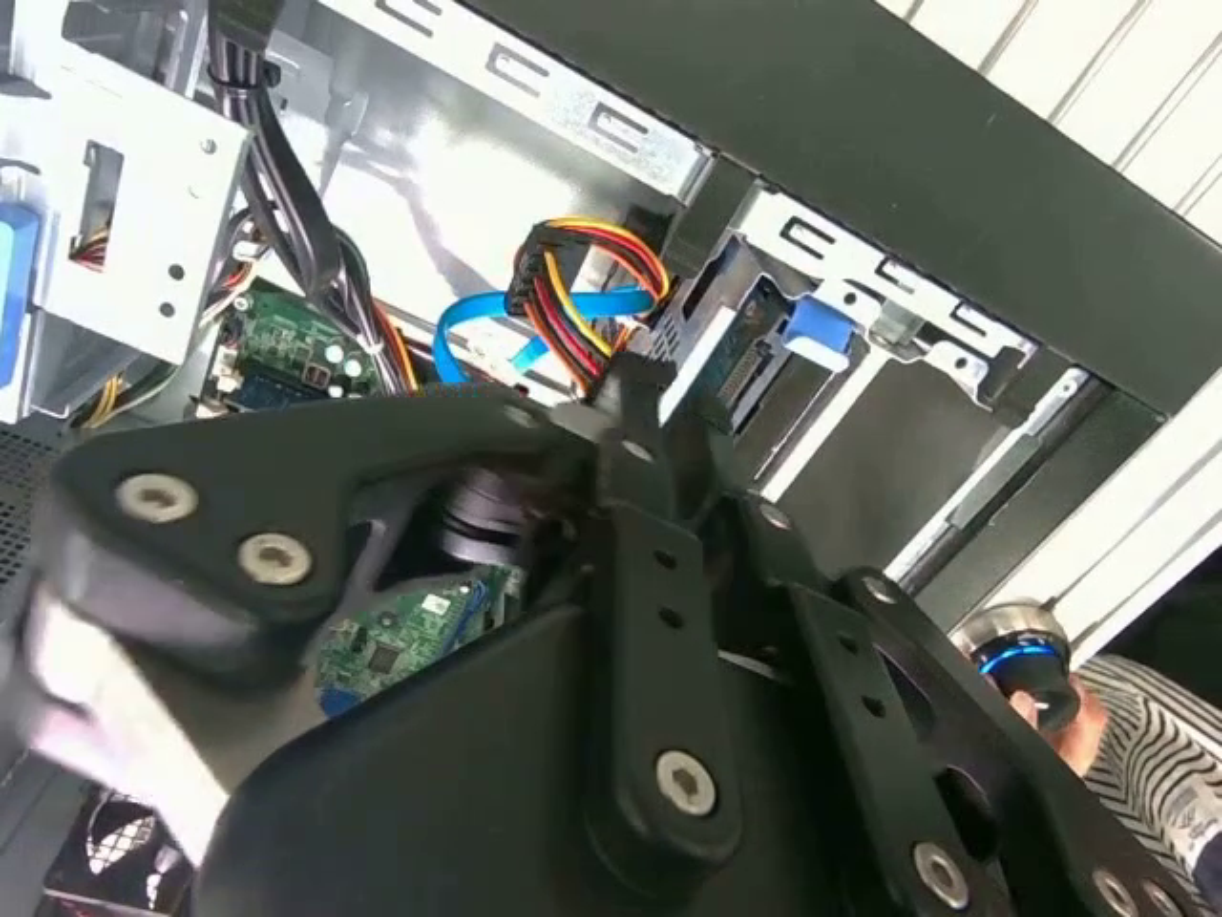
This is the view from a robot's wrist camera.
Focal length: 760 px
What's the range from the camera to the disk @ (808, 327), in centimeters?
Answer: 18.5 centimeters
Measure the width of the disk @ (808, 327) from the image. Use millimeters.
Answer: 17 millimeters
